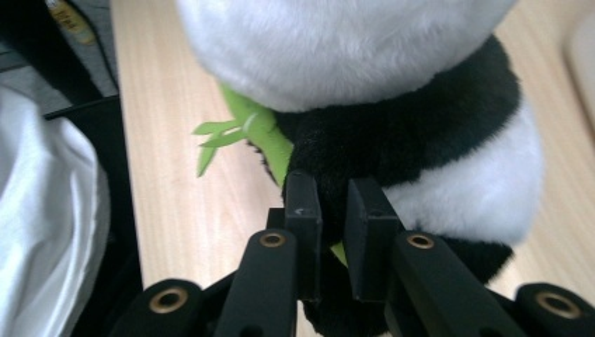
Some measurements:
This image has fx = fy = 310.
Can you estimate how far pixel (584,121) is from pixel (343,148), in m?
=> 0.266 m
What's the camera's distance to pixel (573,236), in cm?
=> 22.1 cm
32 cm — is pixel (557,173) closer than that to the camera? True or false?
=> true
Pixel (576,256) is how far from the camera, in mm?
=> 217 mm
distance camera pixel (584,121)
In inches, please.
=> 9.7 in
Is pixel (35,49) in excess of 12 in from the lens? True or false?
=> true
